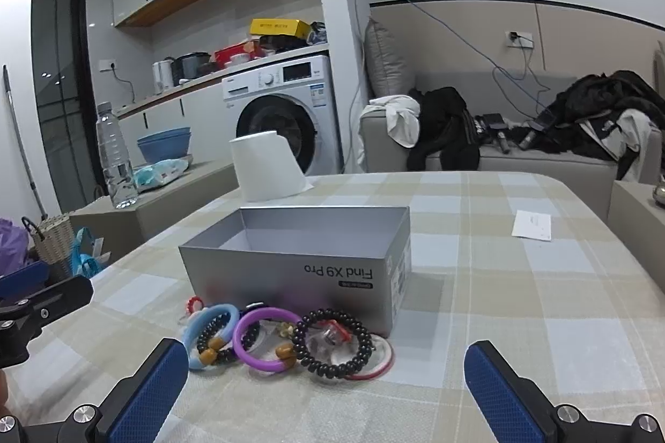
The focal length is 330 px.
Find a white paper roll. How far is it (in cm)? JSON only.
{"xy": [269, 172], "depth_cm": 58.3}
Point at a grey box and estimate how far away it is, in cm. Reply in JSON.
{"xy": [298, 259], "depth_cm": 22.5}
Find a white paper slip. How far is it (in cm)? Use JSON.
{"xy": [531, 225], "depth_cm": 35.3}
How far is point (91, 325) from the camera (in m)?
0.279
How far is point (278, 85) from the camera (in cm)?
146.6
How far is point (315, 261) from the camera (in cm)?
22.1
